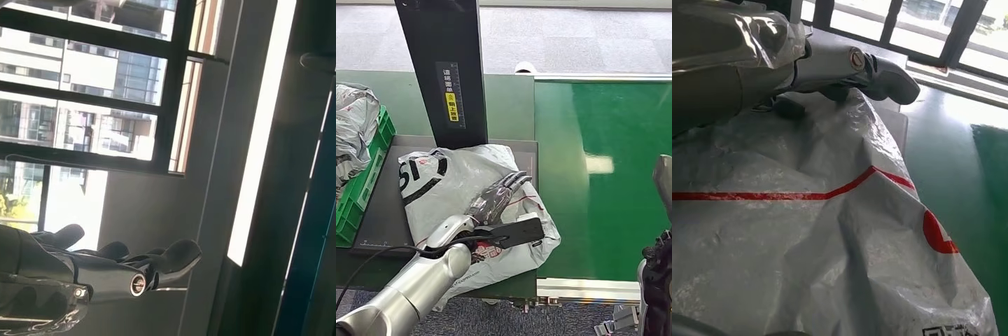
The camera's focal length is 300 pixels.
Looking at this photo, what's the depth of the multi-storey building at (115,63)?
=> Depth: 2.87m.
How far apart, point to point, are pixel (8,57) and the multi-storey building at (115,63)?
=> Roughly 1.01m in a straight line.
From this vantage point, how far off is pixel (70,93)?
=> Estimated at 2.79m.
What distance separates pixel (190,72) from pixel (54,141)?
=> 1.50m
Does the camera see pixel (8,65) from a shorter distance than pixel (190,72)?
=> Yes.
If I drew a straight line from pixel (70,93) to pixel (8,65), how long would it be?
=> Straight line: 0.63m.
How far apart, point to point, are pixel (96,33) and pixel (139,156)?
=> My estimate is 1.25m.
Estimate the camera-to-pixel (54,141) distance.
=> It's roughly 2.82m from the lens.
